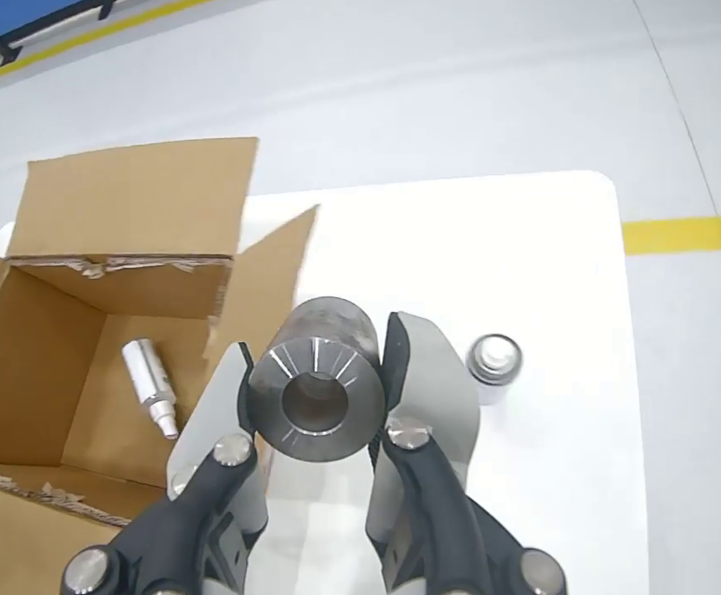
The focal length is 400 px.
The spray can at <493, 362> has a depth from the camera of 12.6 in.
Relative to the camera, point <380, 137> sits at a depth of 54.5 in.
The distance between the camera and point <153, 240> comes out to 14.6 in.
The camera depth at point <444, 507> is 2.8 in.
